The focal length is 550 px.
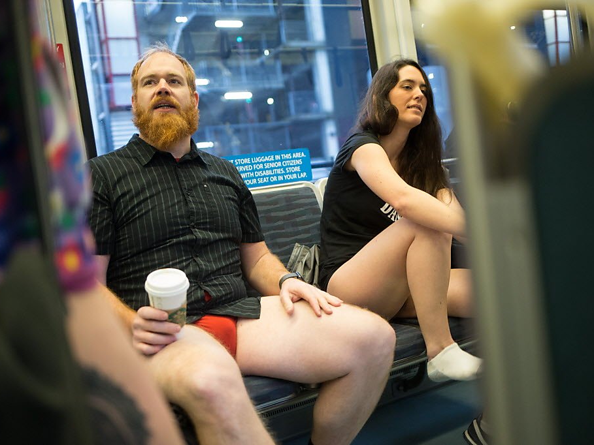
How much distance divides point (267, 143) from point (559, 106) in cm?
328

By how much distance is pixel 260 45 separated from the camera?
12.9 feet

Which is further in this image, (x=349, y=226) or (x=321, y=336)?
(x=349, y=226)

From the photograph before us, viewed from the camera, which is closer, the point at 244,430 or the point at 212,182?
the point at 244,430

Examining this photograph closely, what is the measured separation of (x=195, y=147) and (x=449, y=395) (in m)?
1.67

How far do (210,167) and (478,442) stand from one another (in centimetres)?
135

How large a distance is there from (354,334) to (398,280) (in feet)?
1.71

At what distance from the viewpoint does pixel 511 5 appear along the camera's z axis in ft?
1.37

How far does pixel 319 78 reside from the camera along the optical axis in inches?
173

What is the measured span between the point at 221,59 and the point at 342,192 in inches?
73.6

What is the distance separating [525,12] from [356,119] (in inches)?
83.1

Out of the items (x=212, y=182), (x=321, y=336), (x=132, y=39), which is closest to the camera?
(x=321, y=336)

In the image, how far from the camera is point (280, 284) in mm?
1953

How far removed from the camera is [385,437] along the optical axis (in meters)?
2.19

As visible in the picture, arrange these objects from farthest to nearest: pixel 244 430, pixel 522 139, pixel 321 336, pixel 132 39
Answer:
pixel 132 39, pixel 321 336, pixel 244 430, pixel 522 139

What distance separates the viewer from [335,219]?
238cm

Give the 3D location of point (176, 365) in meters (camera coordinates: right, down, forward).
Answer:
(-0.29, 0.35, 1.34)

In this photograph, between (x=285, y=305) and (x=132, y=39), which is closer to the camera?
(x=285, y=305)

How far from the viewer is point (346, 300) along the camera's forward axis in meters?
2.12

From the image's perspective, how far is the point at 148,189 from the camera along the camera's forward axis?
1.83 metres

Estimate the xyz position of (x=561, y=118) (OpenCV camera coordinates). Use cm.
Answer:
(19, -7, 40)

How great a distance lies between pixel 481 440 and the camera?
6.18ft

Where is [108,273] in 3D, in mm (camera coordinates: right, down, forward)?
(-612, 165, 1798)
